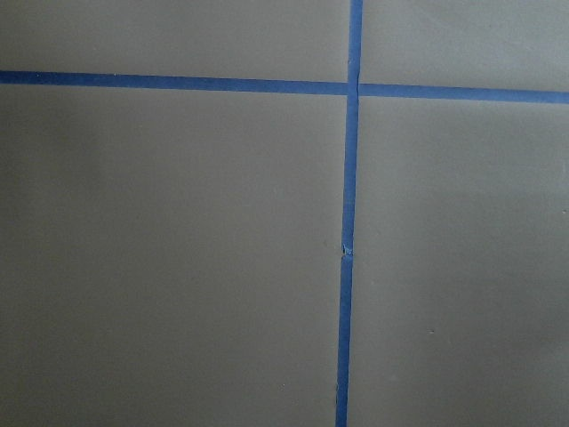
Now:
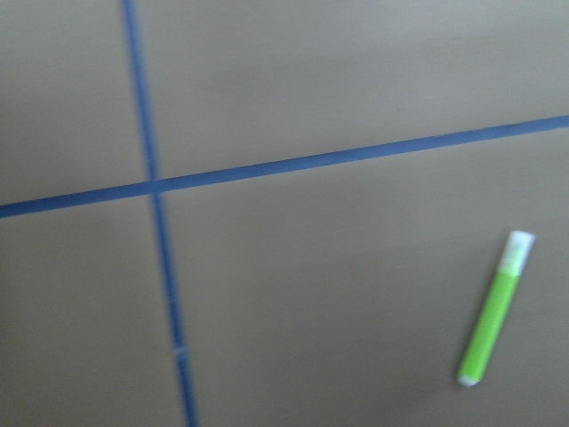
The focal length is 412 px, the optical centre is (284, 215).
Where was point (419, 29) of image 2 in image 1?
out of view
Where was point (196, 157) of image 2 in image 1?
[398, 69]
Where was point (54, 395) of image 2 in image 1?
[225, 274]
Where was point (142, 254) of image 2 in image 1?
[331, 153]
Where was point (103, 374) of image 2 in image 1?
[274, 262]
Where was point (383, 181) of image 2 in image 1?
out of view
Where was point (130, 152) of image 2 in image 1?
[338, 52]
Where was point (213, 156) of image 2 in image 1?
[413, 70]
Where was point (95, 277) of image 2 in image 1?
[284, 167]
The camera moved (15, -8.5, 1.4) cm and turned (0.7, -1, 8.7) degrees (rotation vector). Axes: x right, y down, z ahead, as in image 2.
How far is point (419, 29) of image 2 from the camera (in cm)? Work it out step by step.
Same point in image 1: out of view, so can't triangulate
Estimated depth: about 33.5 cm
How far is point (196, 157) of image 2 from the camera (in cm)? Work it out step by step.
Same point in image 1: (398, 69)
Lens distortion: small
With the camera's turn undone = (398, 69) rotated by (-0.7, 1, -8.7) degrees = (382, 58)
Shift in x = 382 - 196 = 186 px
Pixels from centre = 382 - 284 = 98 px
Depth = (focal length * move right - pixels from centre * move ahead) / shift = (412 * 15 - 98 * 1.4) / 186 = (6180 - 137.2) / 186 = 6042.8 / 186 = 32.5 cm
